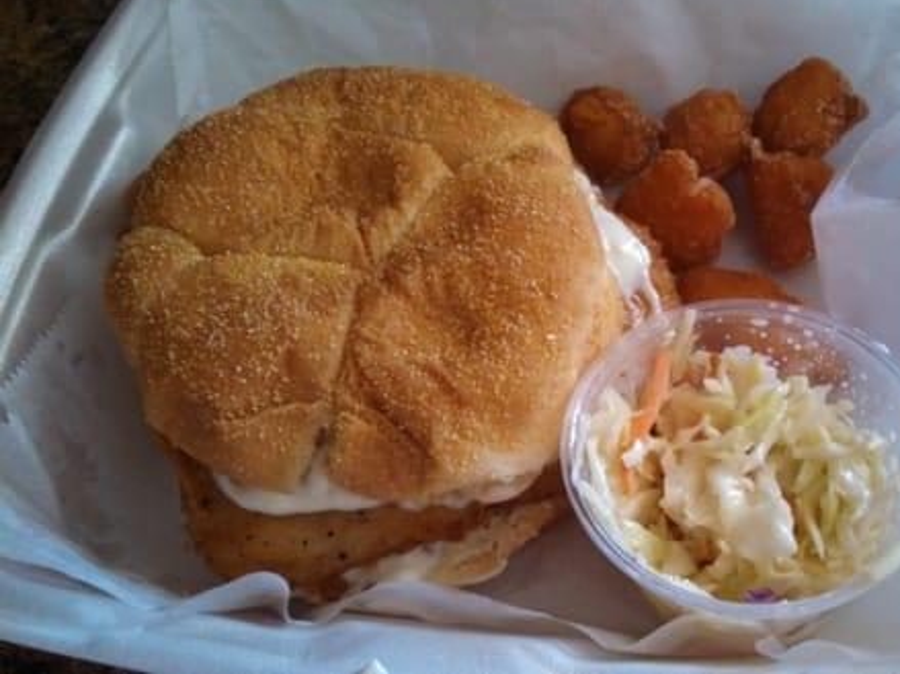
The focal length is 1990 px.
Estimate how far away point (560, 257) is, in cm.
40.5
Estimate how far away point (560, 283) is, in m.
0.40
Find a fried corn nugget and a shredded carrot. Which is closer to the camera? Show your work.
Fried corn nugget: pixel (784, 203), depth ≈ 45.8 cm
Shredded carrot: pixel (646, 410), depth ≈ 40.5 cm
Comparison: 40.5 < 45.8
Answer: shredded carrot
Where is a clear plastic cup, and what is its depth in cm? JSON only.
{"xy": [790, 357], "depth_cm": 42.5}
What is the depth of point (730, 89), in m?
0.48
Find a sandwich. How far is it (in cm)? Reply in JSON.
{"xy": [370, 322], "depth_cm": 39.4}
